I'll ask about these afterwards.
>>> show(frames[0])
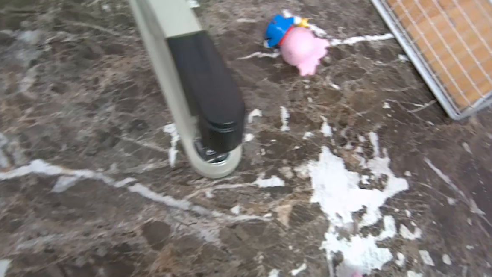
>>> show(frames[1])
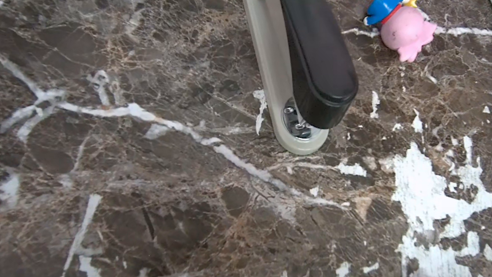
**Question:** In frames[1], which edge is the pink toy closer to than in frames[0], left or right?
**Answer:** right

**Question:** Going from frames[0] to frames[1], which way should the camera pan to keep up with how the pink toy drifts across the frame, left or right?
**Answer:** right

